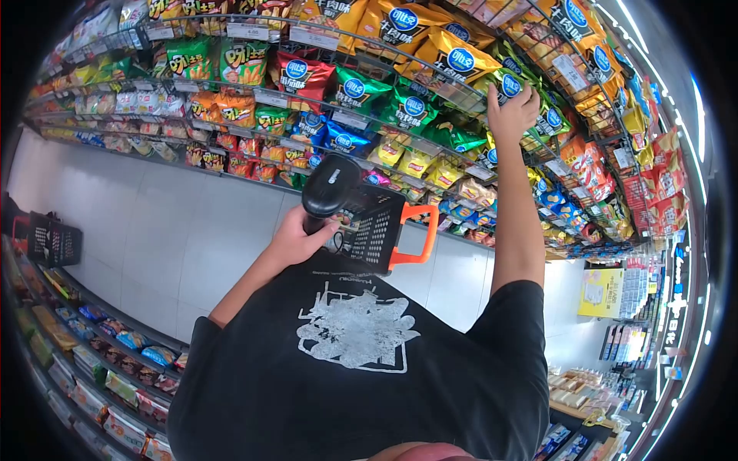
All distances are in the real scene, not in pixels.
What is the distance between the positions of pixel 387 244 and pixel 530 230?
2.506 feet

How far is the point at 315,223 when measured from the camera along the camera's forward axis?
1.201 feet

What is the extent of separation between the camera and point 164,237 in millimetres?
1189

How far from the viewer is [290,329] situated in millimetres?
270

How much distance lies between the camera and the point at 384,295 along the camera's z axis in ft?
1.318

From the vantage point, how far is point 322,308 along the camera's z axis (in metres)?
0.334

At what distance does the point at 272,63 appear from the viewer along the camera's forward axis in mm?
561

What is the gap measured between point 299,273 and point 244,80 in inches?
21.70

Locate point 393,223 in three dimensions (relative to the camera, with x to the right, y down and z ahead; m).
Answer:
(0.150, -0.024, 1.101)

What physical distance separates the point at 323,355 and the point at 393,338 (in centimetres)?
9.7

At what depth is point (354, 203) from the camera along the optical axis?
4.658ft

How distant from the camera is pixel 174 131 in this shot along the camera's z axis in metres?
0.830

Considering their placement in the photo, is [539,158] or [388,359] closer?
[388,359]

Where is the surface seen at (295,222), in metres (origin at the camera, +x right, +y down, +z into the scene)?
(-0.101, -0.010, 0.357)

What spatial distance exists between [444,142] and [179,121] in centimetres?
102.6

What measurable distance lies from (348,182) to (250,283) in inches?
9.27

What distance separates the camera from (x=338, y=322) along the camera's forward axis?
0.312 metres

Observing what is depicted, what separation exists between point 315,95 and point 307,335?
59.4 cm

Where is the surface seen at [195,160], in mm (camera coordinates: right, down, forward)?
(-967, -400, 1091)
